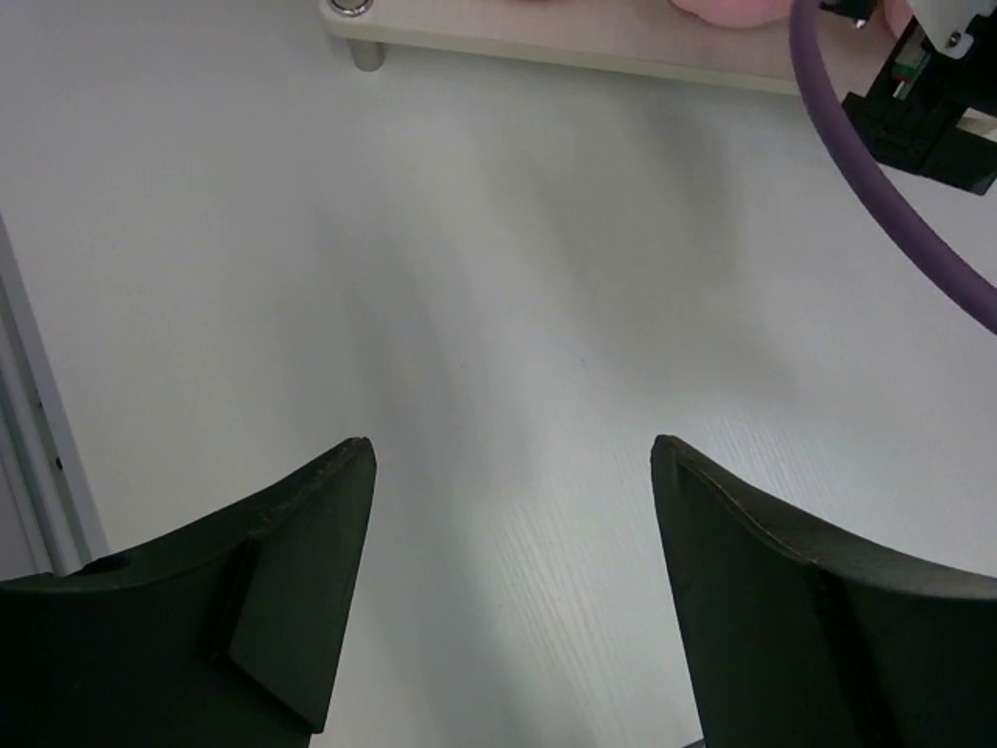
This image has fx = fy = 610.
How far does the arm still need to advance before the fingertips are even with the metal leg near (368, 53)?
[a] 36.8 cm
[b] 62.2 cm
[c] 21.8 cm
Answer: [a] 36.8 cm
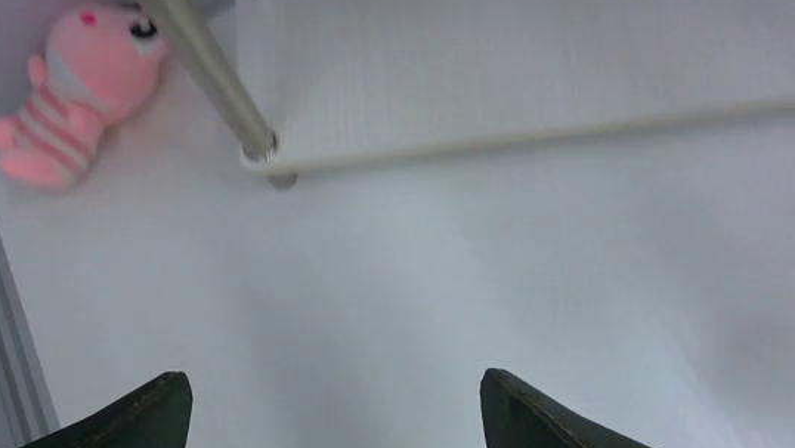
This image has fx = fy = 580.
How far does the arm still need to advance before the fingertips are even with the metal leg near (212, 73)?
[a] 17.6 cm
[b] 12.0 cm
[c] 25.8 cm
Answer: [c] 25.8 cm
